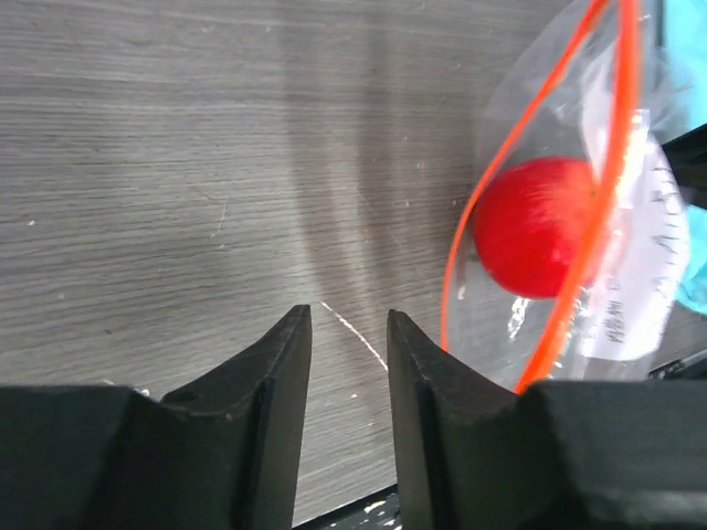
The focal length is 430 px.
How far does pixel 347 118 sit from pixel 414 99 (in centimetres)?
4.4

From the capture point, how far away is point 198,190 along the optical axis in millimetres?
190

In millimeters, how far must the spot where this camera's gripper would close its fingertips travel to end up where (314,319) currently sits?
81

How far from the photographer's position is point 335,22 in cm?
20.9

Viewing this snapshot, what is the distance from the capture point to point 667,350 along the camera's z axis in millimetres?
416

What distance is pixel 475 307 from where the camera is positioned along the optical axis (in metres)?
0.28

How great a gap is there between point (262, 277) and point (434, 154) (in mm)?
121

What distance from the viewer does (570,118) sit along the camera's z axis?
0.30 m

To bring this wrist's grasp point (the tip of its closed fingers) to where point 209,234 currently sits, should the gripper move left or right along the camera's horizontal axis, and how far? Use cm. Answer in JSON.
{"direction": "left", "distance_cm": 6.3}

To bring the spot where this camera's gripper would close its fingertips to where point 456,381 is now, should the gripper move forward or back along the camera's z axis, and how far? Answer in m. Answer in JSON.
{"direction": "back", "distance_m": 0.065}

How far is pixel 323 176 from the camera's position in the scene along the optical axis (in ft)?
0.71

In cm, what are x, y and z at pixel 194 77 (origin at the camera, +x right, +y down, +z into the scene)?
(-6.8, -8.0, 18.3)

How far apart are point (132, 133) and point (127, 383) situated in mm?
107

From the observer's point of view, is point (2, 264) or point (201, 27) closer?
point (2, 264)

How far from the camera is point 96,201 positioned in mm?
172

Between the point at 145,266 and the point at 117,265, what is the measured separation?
0.01 meters

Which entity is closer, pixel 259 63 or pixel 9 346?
pixel 9 346

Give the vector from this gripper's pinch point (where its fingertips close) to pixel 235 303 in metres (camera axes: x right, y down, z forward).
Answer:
(-0.054, 0.000, 0.056)

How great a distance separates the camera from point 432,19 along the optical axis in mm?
234

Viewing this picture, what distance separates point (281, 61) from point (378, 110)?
5.6 centimetres

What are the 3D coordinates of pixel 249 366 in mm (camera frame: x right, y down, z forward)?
(-22, 21, 92)

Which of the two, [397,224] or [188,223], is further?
[397,224]

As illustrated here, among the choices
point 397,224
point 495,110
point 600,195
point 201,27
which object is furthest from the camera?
point 495,110

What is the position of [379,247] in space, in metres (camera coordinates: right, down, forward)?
(0.014, -0.010, 0.240)

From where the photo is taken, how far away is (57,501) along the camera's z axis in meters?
0.03

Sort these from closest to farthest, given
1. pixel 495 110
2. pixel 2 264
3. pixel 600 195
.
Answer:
pixel 600 195 < pixel 2 264 < pixel 495 110

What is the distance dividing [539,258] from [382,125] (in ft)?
0.35
